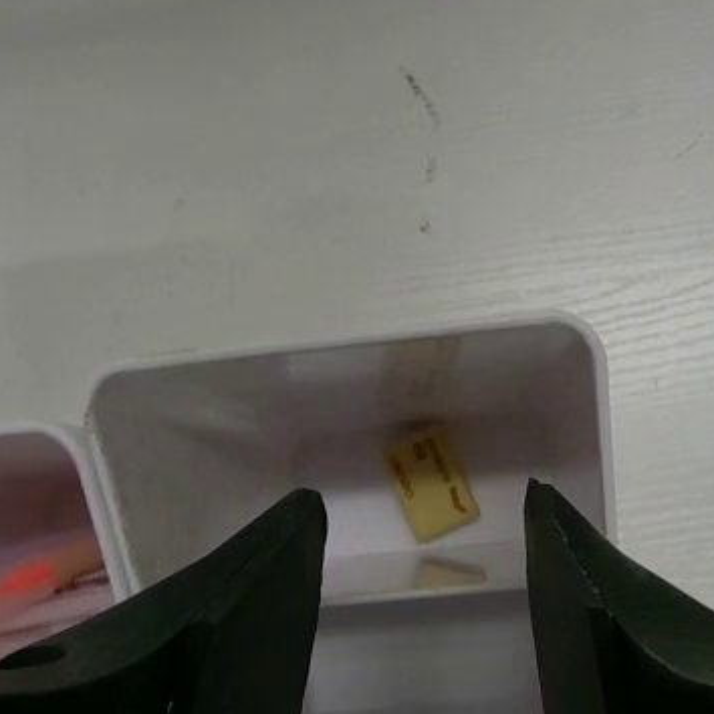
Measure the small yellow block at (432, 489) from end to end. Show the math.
Real size ≈ 3.3 cm
Edges: (410, 439), (450, 529)
Size in pixels = √((450 - 410)² + (529 - 439)²) = 98 px
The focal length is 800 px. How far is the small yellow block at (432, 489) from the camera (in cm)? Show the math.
Distance = focal length · real size / size in pixels = 800 · 3.3 / 98 = 26.9 cm
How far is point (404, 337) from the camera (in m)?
0.141
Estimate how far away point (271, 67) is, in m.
0.298
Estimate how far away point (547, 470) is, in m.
0.268
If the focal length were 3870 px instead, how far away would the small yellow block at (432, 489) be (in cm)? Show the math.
Distance = focal length · real size / size in pixels = 3870 · 3.3 / 98 = 130.3 cm
